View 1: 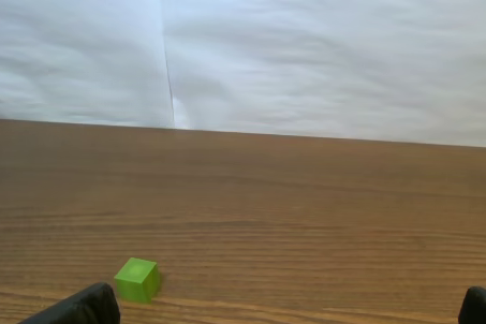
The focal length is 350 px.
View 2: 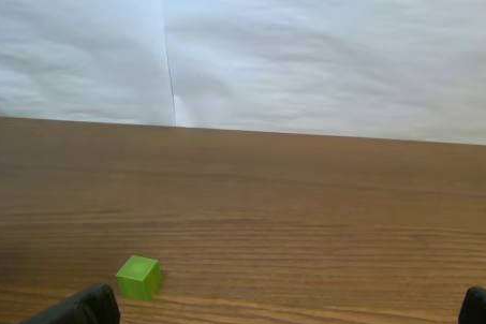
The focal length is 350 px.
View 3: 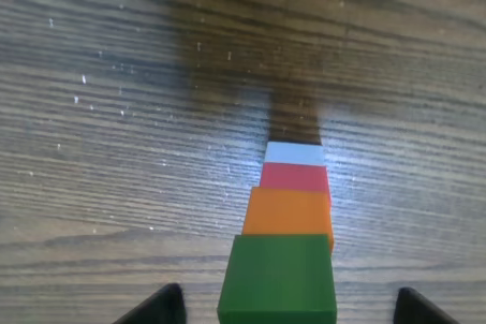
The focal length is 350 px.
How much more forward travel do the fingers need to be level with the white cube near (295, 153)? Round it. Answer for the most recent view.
0.07 m.
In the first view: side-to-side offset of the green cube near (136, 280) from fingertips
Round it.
Left 0.14 m.
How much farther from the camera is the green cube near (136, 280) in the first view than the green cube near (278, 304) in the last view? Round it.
0.22 m.
